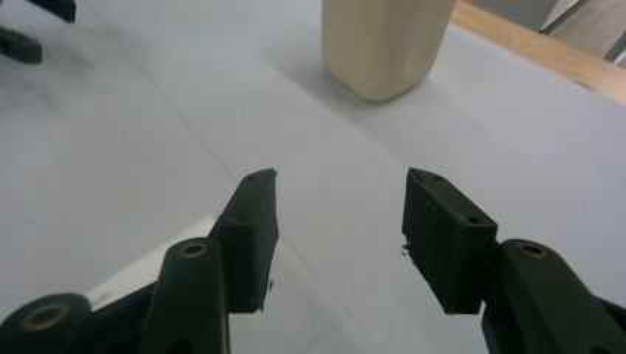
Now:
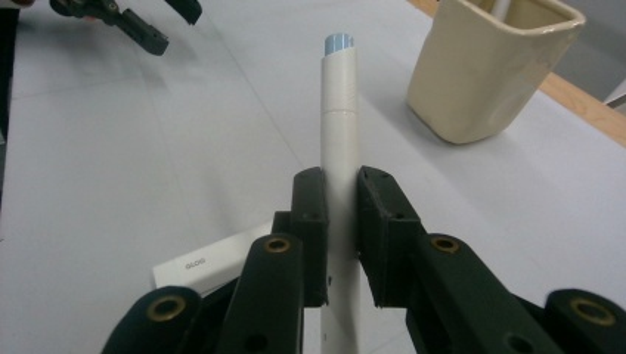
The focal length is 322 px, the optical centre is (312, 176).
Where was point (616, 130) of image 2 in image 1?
[540, 53]
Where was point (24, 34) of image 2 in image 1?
out of view
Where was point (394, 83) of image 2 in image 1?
[311, 49]
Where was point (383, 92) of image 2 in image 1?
[299, 61]
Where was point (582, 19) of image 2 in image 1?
out of view
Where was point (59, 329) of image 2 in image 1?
out of view
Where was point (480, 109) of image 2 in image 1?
[391, 61]
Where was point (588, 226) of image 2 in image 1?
[519, 158]
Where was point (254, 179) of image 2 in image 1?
[168, 187]
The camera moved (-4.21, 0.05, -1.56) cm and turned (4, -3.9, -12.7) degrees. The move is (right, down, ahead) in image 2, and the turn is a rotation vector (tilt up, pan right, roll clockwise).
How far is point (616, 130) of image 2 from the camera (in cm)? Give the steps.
Match in image 1: (540, 53)
Lens distortion: small
With the camera's turn undone = (540, 53) rotated by (-4, 3.9, 12.7) degrees = (590, 129)
Shift in x = 590 − 616 = -26 px
Pixels from centre = 590 − 312 = 278 px
Depth = (focal length × move right − pixels from centre × move ahead) ÷ shift = (322 × (-4.21) − 278 × (-1.56)) ÷ (-26) = (-1355.62 − (-433.68)) ÷ (-26) = -921.94 ÷ (-26) = 35.5 cm
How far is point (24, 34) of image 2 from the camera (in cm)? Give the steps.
Match in image 1: out of view, so can't triangulate
Depth by eye ≈ 33.7 cm
